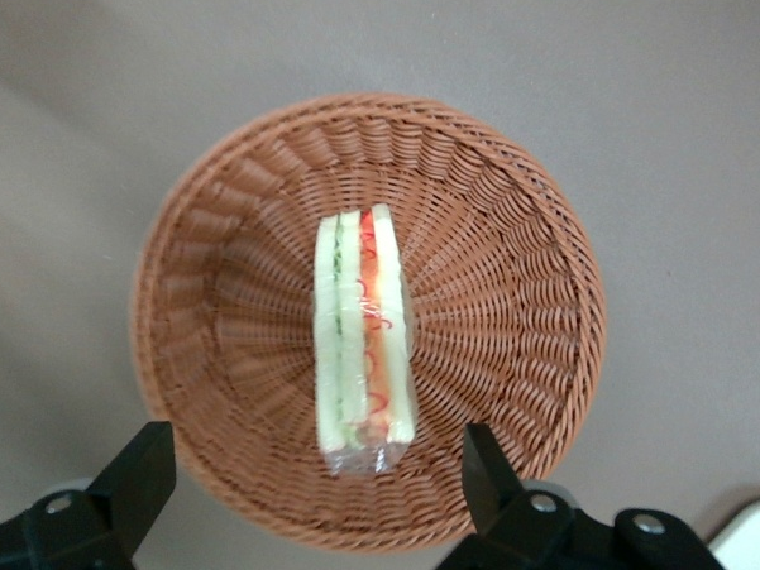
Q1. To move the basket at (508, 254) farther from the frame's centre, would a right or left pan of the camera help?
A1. Left

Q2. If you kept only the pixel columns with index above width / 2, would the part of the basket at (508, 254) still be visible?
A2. Yes

